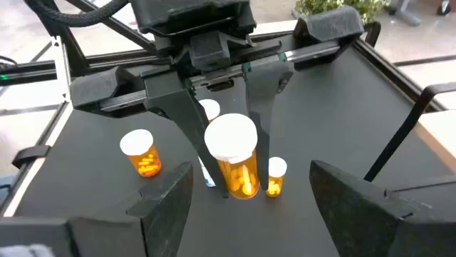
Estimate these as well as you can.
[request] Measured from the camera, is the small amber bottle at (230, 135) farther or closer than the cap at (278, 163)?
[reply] closer
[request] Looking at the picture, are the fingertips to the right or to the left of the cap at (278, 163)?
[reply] left
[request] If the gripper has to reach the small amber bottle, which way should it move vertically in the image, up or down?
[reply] up
